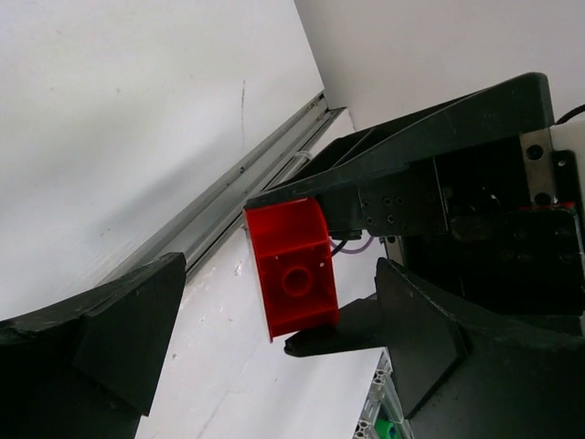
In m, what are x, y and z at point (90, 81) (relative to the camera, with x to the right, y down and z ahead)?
(-0.186, -0.130, 0.327)

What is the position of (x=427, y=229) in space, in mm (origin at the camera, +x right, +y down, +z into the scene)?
(69, 3, 185)

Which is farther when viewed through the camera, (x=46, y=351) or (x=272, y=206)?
(x=272, y=206)

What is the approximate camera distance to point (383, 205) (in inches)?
7.89

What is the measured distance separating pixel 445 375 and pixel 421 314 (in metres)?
0.018

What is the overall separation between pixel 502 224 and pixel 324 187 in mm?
81

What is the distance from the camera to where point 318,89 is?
0.663 metres

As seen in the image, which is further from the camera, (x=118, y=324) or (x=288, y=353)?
(x=288, y=353)

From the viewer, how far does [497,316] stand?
0.279 ft

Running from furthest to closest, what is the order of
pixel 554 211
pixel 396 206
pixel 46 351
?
pixel 396 206 > pixel 554 211 > pixel 46 351

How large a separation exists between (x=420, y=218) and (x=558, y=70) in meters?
0.532

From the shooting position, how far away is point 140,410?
0.108 meters

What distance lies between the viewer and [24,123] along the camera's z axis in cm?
28.4

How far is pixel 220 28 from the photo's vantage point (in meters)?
0.466

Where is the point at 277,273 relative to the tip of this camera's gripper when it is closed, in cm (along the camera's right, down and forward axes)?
(0.0, 0.4, 0.2)

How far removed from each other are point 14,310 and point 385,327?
287 millimetres

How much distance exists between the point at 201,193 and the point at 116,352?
35.0 cm

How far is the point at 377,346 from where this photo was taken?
0.161 meters

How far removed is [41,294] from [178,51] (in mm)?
291

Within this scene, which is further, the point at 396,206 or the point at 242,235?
the point at 242,235

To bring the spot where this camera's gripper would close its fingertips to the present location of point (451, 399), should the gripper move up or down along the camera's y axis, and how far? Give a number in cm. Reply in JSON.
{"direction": "down", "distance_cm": 2.2}

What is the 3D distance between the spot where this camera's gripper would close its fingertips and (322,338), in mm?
42

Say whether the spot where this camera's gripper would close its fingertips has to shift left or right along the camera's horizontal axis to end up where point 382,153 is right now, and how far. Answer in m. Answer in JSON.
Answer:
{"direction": "right", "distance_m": 0.044}

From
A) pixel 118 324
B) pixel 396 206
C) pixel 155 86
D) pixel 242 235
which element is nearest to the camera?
pixel 118 324

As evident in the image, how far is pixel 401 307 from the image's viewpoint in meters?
0.112

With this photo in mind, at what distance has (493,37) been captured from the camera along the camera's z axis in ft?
1.801

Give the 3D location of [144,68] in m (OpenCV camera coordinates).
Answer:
(-0.155, -0.162, 0.373)
